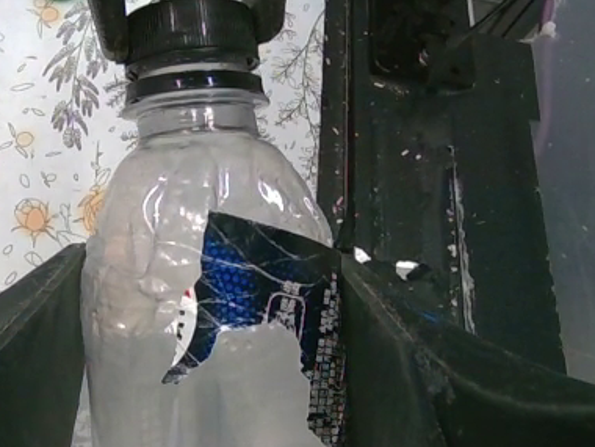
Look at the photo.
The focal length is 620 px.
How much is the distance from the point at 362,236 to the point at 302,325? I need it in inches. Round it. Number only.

10

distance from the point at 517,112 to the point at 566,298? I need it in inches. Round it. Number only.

5

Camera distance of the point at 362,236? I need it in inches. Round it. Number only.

14

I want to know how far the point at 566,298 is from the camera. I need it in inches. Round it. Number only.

15

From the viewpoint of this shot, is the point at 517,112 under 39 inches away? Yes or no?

Yes

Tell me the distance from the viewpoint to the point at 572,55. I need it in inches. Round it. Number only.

18

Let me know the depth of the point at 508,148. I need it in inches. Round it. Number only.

16

